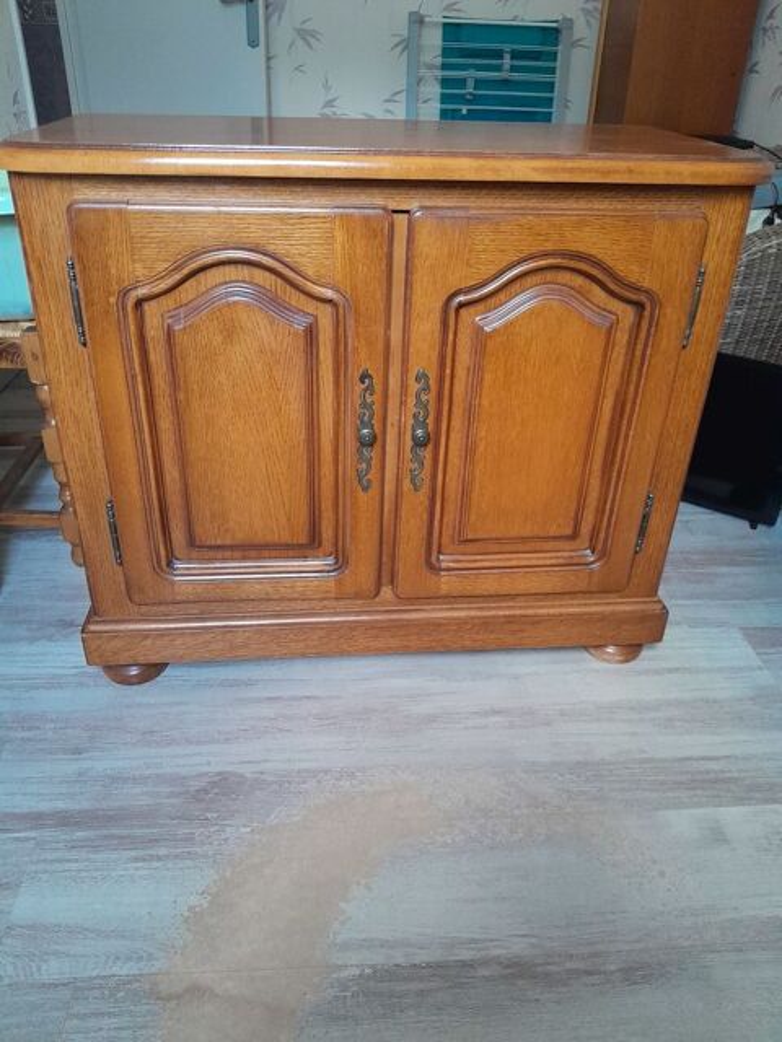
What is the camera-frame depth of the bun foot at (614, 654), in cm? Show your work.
Edges: (587, 652), (641, 652)
Actual size across the view ≈ 9.6 cm
Size in the image = 641 − 587 = 54 px
Focal length ≈ 780 px
Depth = focal length × actual size / size in the image = 780 × 9.6 / 54 = 138.7 cm
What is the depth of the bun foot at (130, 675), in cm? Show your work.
Edges: (101, 669), (166, 667)
Actual size across the view ≈ 10.8 cm
Size in the image = √((166 − 101)² + (669 − 667)²) = 65 px
Depth = focal length × actual size / size in the image = 780 × 10.8 / 65 = 129.6 cm
